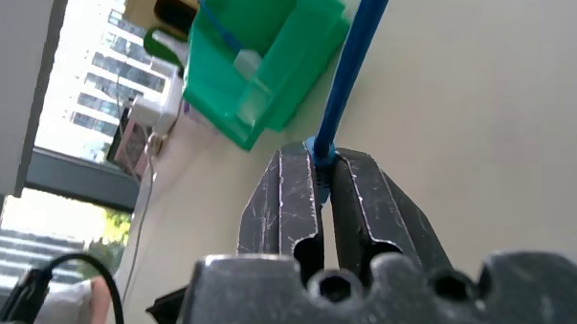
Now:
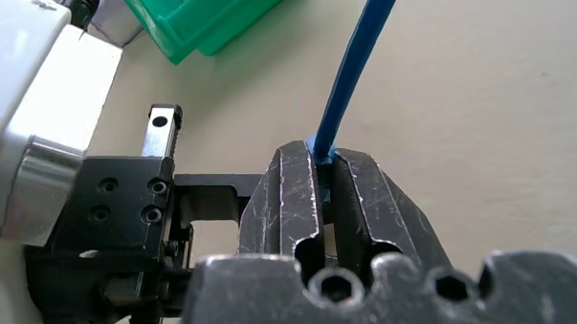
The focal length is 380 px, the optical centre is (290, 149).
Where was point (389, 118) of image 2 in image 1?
[431, 191]
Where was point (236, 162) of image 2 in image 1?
hidden
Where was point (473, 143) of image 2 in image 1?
[517, 217]
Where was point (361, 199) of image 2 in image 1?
on the gripper
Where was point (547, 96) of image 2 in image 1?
out of view
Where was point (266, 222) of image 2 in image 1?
on the gripper
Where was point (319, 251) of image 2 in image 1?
on the gripper
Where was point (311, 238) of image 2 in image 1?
on the gripper
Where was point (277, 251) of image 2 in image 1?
on the gripper
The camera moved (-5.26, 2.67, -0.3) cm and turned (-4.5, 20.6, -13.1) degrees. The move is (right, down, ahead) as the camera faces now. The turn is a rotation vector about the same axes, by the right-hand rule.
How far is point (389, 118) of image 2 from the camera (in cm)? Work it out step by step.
In image 1: (431, 191)
Lens distortion: small
Without the rotation = (431, 191) rotated by (4.5, -20.6, 13.1) degrees = (280, 173)
Disparity in x = 280 - 389 = -109 px
Pixels from centre = 280 - 290 = -10 px
Depth = (focal length · move right - pixels from centre · move ahead) / disparity = (380 · (-5.26) - (-10) · (-0.3)) / (-109) = (-1998.8 - 3) / (-109) = -2001.8 / (-109) = 18.4 cm
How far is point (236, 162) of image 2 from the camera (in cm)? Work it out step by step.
In image 1: hidden, so can't triangulate
Depth ≈ 22.5 cm
